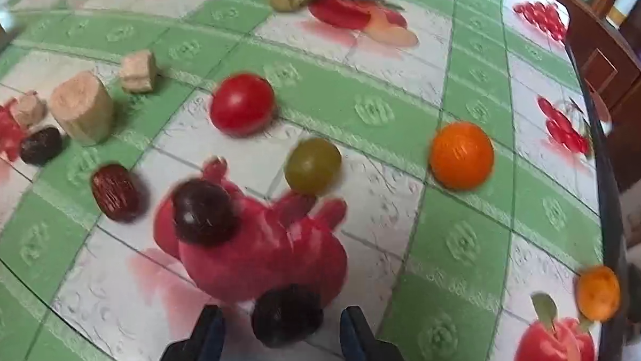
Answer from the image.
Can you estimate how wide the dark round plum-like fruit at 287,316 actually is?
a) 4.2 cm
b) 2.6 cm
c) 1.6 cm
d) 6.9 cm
b)
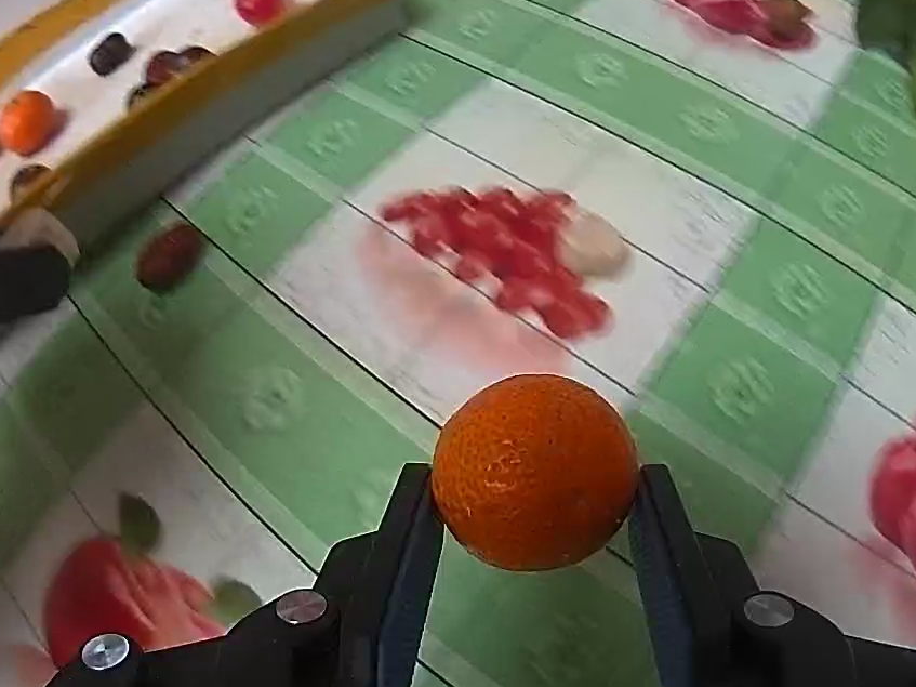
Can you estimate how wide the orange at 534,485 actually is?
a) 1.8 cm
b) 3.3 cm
b)
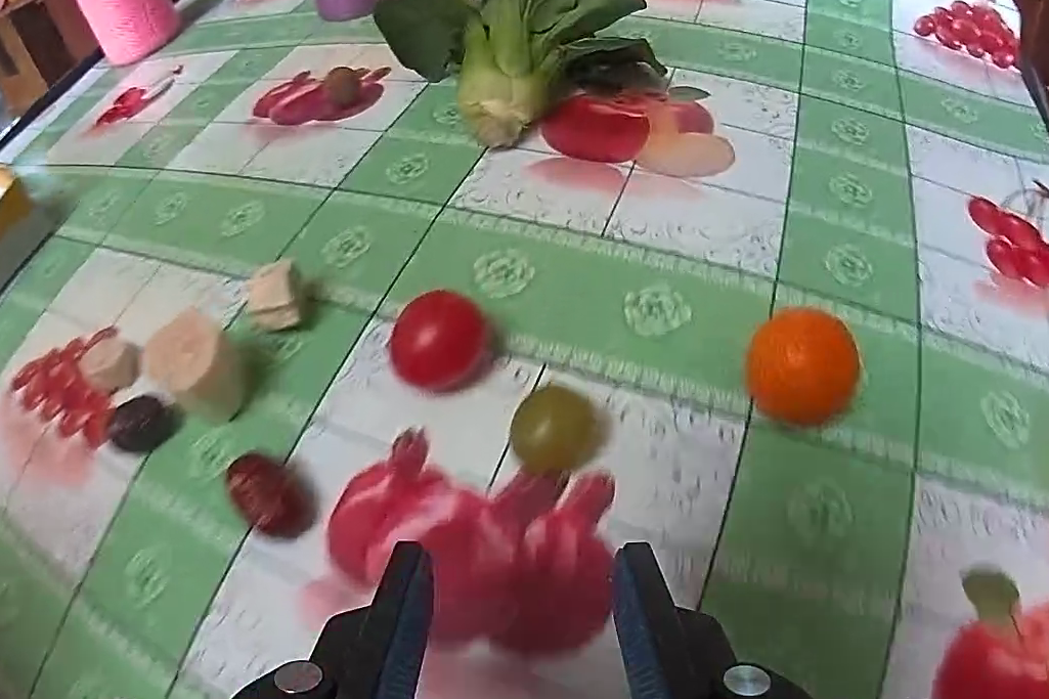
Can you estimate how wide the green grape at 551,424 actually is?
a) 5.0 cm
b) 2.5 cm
b)
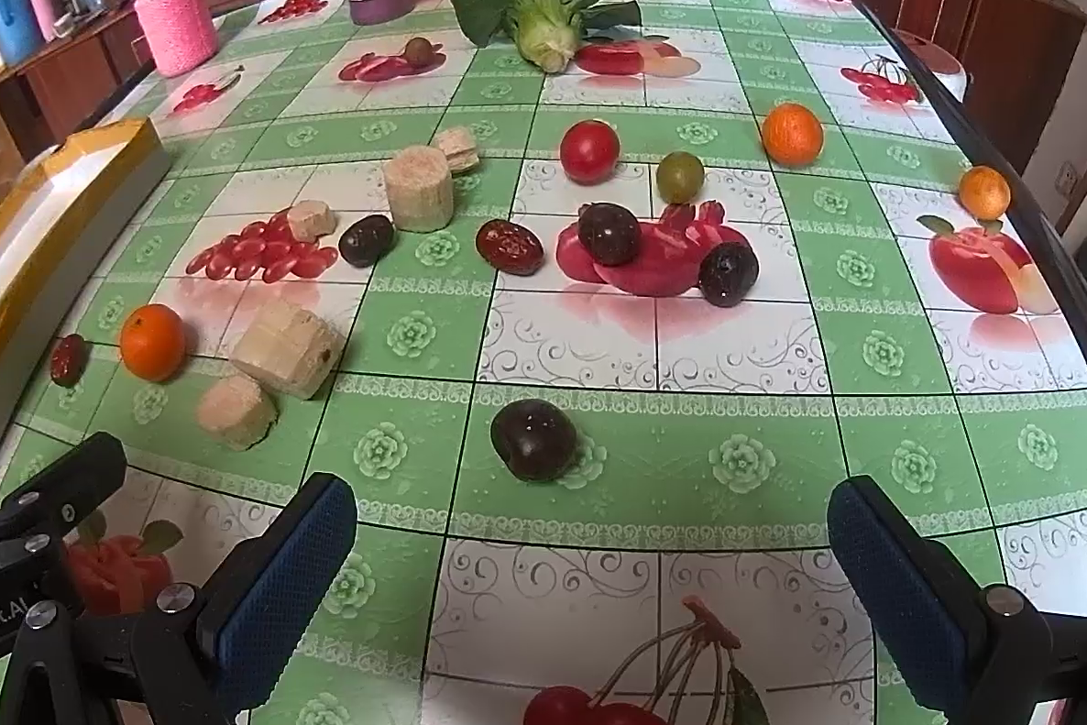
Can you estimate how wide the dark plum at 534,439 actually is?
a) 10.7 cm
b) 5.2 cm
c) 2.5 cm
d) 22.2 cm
c)
